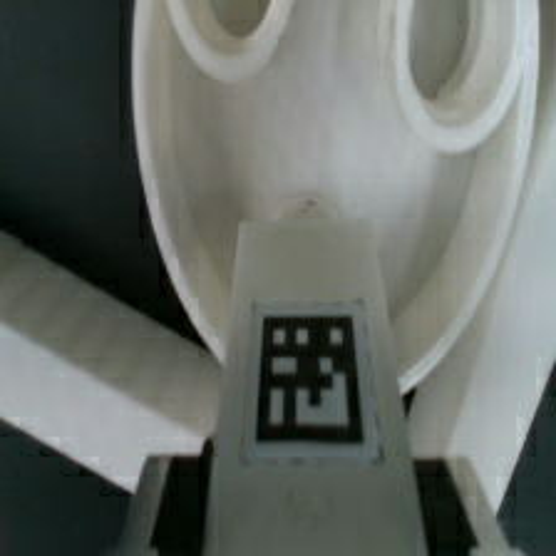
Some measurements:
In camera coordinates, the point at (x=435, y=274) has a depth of one hundred twenty-five millimetres.
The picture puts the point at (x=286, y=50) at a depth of one hundred twenty-five millimetres.
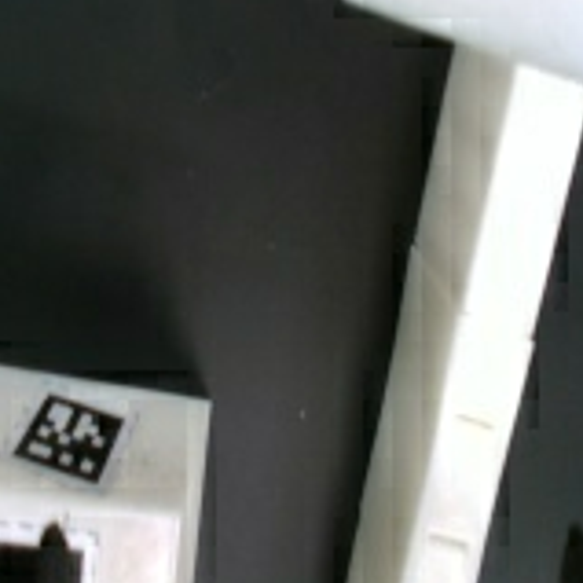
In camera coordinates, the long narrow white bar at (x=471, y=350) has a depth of one hundred forty-six millimetres.
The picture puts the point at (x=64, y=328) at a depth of one hundred fifty-seven millimetres.
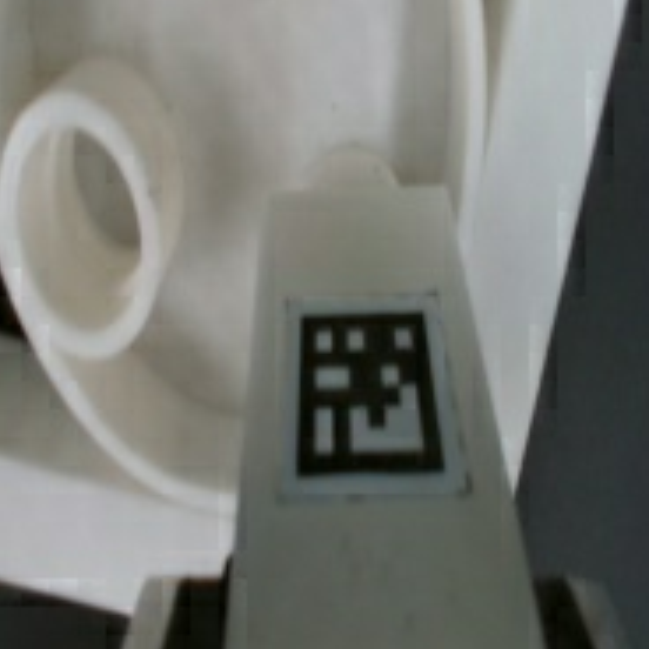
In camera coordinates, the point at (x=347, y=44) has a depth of one hundred twenty-nine millimetres.
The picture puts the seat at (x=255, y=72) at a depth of one hundred thirty-two millimetres.
